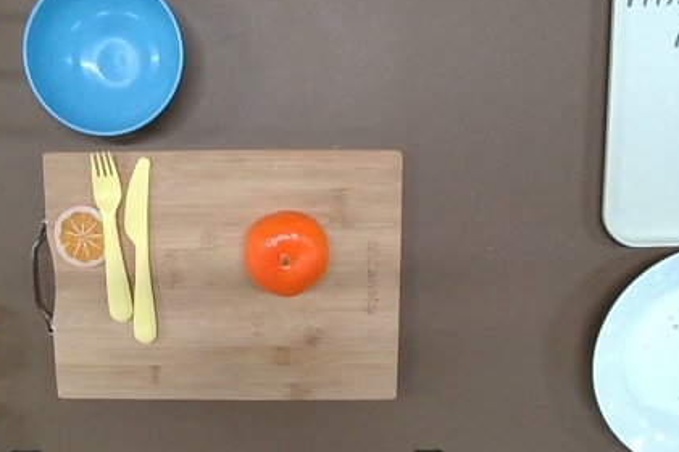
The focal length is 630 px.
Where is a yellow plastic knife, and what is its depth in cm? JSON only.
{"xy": [137, 200], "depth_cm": 57.4}
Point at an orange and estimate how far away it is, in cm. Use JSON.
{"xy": [287, 244], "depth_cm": 52.1}
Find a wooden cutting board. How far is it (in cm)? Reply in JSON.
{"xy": [234, 341], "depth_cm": 59.5}
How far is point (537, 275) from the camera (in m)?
0.594
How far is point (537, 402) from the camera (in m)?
0.611
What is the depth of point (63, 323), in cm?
59.5
